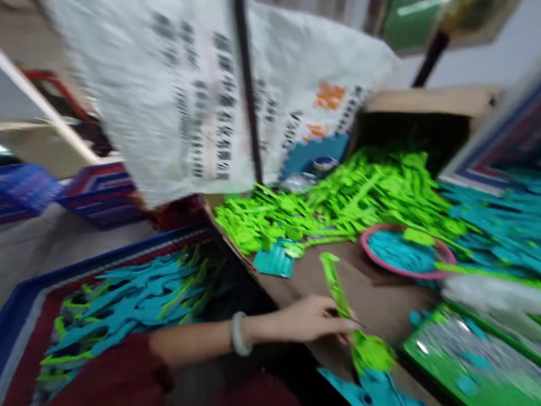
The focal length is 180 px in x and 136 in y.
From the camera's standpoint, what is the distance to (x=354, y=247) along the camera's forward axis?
490 mm

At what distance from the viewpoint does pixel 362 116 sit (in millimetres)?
594

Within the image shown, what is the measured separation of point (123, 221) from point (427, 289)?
1.897 metres

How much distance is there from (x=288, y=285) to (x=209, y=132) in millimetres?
498

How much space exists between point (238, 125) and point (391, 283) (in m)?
0.594

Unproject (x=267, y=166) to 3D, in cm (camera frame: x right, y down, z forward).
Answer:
(-1.1, -17.1, 63.1)

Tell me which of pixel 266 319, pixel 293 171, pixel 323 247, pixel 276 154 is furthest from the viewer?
pixel 293 171

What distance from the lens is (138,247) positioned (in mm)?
904

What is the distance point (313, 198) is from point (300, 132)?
28.4cm

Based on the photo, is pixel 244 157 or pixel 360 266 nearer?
pixel 360 266

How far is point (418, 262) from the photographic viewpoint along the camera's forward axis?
39.0cm

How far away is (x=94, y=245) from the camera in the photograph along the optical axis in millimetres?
1550

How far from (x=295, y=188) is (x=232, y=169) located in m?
0.260

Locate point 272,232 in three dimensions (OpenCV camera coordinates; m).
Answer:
(0.005, 0.109, 0.487)

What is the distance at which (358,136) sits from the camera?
63.7 cm

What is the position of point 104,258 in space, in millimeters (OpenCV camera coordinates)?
(-808, 359, 843)

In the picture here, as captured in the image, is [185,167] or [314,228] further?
[314,228]

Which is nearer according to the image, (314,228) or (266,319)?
(266,319)

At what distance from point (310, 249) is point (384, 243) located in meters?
0.179

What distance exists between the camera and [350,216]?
20.51 inches

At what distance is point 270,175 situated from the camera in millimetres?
674

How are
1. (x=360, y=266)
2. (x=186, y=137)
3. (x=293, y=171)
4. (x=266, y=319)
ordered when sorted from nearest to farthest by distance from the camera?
(x=266, y=319) < (x=186, y=137) < (x=360, y=266) < (x=293, y=171)

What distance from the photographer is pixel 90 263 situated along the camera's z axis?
82.0 centimetres
